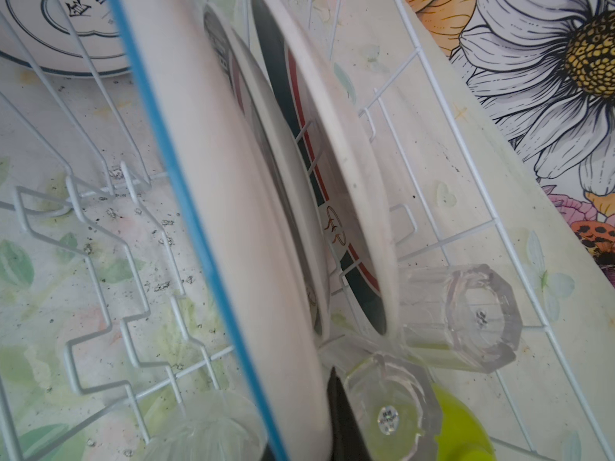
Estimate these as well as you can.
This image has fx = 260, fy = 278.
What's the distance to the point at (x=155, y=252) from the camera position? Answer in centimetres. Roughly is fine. 23 centimetres
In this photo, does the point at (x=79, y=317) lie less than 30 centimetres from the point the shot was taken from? yes
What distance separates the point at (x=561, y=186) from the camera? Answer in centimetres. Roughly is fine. 40 centimetres
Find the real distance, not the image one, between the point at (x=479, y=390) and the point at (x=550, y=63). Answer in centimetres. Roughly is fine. 40 centimetres
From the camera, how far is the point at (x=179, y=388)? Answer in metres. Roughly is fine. 0.21 metres
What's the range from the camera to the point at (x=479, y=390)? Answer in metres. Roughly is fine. 0.28 metres
